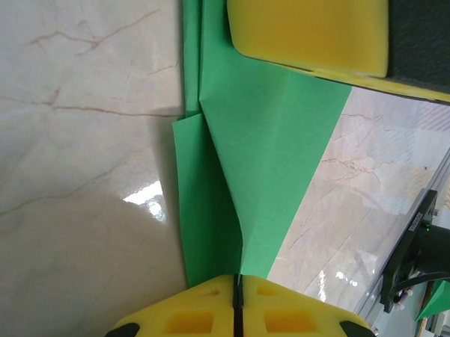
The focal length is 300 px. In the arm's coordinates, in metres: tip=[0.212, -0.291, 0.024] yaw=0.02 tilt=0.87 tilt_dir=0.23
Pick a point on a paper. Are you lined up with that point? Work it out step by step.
Paper: pixel (272, 116)
Where the gripper would land if it went straight down: (216, 279)
Error right in the picture ≈ 0.022 m
Error up in the picture ≈ 0.053 m
Picture right, in the arm's axes = (cos(yaw), sin(yaw)) = (cos(0.02), sin(0.02)) = (1.000, 0.020)
Picture up, in the arm's axes = (-sin(yaw), cos(yaw)) = (-0.020, 1.000)
Move = error right × picture right + error up × picture up = 0.022 × (1.000, 0.020) + 0.053 × (-0.020, 1.000) = (0.021, 0.053) m
New position = tip + move = (0.212, -0.291) + (0.021, 0.053) = (0.233, -0.238) m
Length of the move = √(0.021² + 0.053²) = 0.057 m
Lined up (within 0.02 m)? 0.057 ≥ 0.02, so no
